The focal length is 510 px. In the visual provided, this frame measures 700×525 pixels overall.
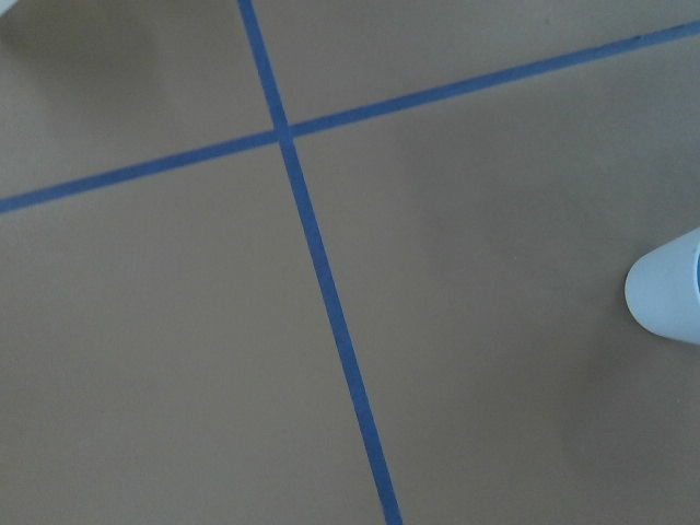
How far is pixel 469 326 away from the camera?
33.2 centimetres

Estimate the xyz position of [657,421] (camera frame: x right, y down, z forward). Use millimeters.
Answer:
(198, 101, 326)

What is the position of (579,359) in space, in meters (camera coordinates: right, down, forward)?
(0.148, 0.061, 0.330)

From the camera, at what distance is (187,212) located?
1.106 ft

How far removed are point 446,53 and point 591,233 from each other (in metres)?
0.16

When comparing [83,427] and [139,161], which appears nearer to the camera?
[83,427]

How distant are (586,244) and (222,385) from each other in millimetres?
256

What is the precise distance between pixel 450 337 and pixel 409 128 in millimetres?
144

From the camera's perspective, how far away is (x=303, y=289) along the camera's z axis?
0.33 metres

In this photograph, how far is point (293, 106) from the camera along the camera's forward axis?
0.35 m

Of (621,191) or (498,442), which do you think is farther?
(621,191)

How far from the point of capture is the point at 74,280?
0.33 meters

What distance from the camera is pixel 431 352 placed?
329 mm

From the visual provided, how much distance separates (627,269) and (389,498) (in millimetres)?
215

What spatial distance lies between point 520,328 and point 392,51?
20.9 centimetres

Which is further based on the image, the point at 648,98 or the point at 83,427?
the point at 648,98

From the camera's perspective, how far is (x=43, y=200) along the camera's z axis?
336 mm

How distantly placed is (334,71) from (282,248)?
0.13 meters

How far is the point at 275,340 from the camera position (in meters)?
0.33

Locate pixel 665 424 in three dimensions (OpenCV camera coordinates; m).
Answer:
(0.203, 0.103, 0.326)

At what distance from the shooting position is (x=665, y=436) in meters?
0.33
